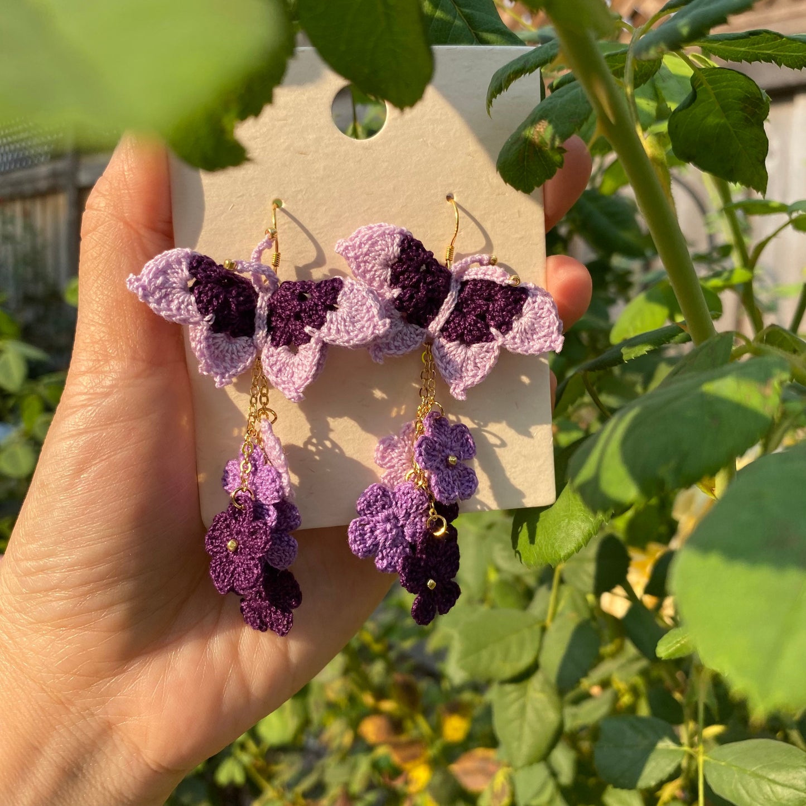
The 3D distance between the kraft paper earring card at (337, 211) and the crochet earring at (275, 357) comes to 0.034 m.
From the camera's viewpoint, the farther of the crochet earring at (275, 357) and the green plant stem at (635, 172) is the crochet earring.
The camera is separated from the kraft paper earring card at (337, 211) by 0.233 m.
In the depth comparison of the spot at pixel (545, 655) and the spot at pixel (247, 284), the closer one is the spot at pixel (247, 284).
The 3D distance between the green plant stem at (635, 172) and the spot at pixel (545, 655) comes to 0.138 m.
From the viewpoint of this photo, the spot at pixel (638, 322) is 0.273 m away.
